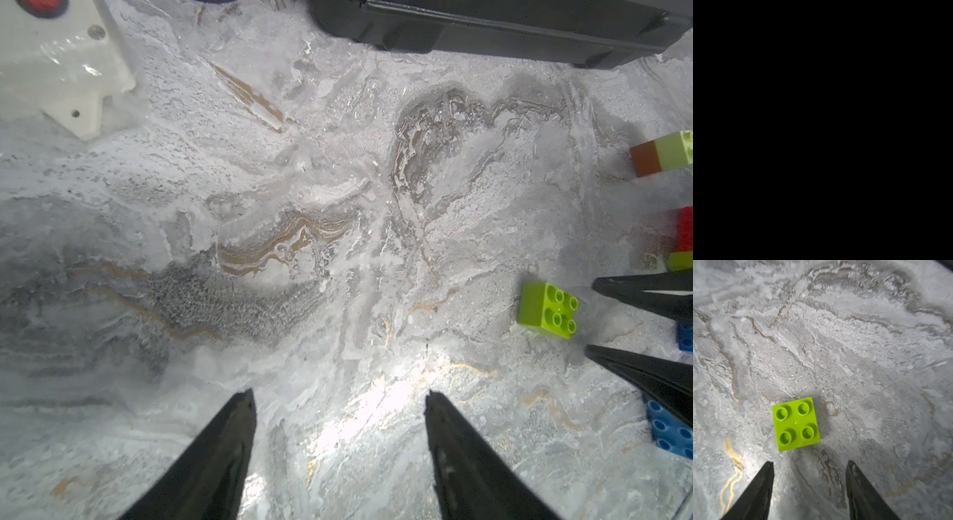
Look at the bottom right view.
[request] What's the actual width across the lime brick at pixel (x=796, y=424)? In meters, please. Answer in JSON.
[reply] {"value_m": 0.030}
